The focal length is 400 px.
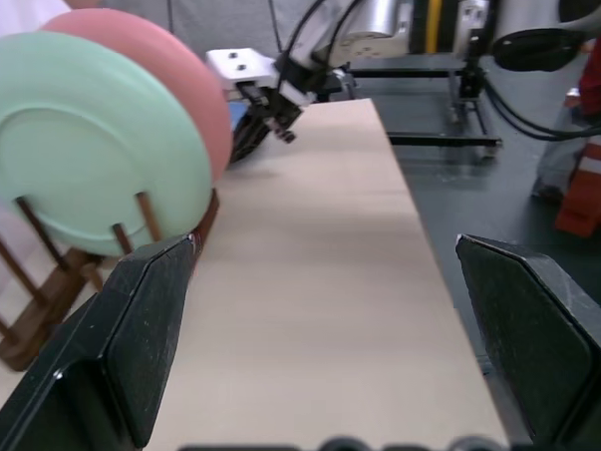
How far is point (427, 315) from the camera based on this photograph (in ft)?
0.98

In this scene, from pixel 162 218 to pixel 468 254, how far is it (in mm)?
276

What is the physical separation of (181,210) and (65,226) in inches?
4.28

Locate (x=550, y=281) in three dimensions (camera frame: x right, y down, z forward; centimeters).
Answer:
(4.6, 1.0, 7.2)

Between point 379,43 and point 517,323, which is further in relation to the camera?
point 379,43

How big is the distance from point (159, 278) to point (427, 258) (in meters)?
0.30

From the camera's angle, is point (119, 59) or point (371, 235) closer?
point (119, 59)

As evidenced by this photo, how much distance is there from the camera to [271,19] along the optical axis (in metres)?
0.88

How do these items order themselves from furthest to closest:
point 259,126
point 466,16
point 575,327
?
1. point 259,126
2. point 466,16
3. point 575,327

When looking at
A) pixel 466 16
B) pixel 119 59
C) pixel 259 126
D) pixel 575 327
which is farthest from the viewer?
pixel 259 126

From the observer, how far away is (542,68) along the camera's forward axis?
1.083 feet

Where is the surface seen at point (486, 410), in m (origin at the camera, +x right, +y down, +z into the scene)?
(0.115, 0.114, 0.240)

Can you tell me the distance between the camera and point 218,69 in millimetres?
412

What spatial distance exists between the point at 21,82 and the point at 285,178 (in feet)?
0.89

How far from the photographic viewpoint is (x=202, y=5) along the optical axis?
0.86 meters

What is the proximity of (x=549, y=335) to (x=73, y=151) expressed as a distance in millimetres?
309

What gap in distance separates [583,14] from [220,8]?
0.76m

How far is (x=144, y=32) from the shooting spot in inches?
11.89

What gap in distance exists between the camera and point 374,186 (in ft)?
1.43

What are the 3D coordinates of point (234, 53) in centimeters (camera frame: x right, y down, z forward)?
(-7.3, -19.0, 43.3)

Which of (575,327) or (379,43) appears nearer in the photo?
(575,327)

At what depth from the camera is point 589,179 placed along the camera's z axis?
3.708 ft

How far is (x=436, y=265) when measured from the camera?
13.23 inches
